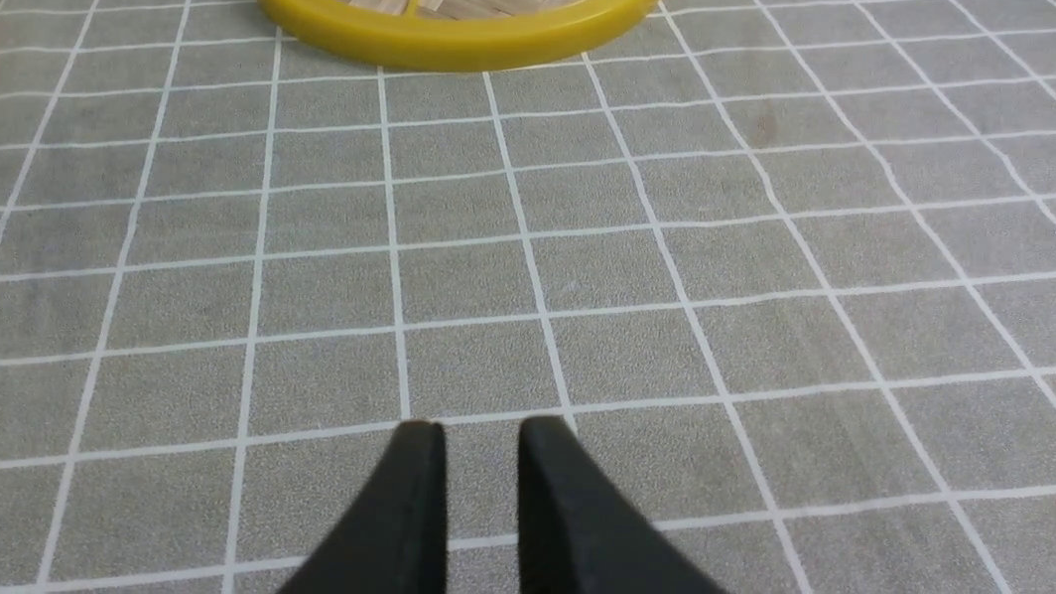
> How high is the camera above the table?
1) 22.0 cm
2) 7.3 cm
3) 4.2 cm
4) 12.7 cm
1) 22.0 cm
